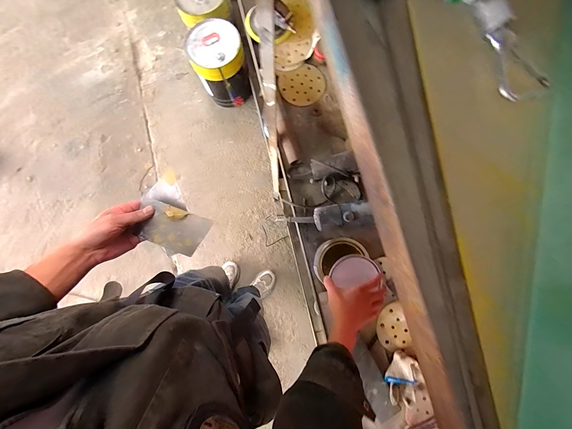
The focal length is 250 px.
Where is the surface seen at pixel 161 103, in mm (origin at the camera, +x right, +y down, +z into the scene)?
(-777, -689, 1556)

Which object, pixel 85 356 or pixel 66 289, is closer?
pixel 85 356

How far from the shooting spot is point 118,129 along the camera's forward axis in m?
1.510

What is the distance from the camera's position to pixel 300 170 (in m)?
0.738

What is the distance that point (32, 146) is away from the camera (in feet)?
4.777

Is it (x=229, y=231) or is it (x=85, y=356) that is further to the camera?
(x=229, y=231)

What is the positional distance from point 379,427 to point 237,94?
5.085 feet

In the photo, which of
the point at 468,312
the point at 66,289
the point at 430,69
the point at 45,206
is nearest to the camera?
the point at 468,312

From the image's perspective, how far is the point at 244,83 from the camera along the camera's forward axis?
1379 millimetres

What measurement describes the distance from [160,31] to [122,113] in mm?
632

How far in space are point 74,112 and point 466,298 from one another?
6.599 ft

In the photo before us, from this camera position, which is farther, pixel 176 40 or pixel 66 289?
pixel 176 40

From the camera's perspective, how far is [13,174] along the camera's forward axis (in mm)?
1398

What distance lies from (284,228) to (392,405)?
0.925 metres

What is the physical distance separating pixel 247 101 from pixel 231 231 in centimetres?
79.1

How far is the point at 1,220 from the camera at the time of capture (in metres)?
1.357

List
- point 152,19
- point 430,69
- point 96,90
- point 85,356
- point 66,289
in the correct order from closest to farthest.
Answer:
1. point 430,69
2. point 85,356
3. point 66,289
4. point 96,90
5. point 152,19

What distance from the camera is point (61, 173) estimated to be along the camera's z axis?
145.1 centimetres

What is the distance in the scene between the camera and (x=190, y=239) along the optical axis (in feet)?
1.375

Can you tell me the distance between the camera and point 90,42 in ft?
5.503

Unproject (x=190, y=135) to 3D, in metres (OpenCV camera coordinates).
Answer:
(-0.588, -0.486, 1.533)

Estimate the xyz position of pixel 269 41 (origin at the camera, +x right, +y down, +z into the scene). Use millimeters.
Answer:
(-24, -257, 372)

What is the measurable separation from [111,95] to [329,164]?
1.591 m
